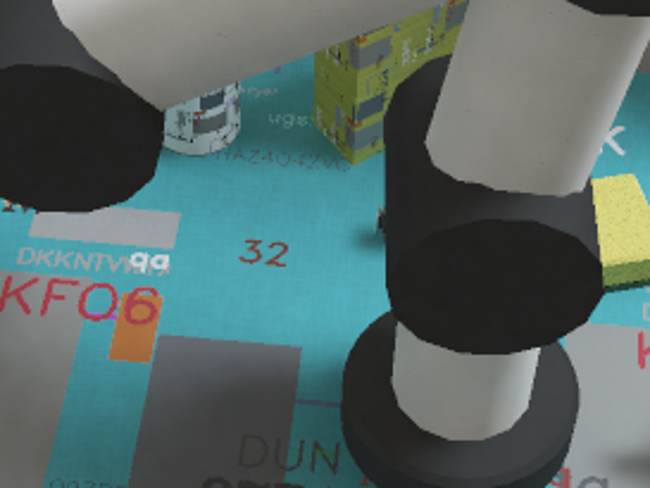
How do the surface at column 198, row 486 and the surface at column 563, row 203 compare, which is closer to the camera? surface at column 563, row 203
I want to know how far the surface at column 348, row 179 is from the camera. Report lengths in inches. 37.7
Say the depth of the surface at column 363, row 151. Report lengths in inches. 37.7
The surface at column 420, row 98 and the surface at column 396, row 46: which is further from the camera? surface at column 396, row 46
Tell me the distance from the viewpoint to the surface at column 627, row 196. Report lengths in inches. 36.0
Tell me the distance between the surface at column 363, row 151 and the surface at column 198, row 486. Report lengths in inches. 9.6
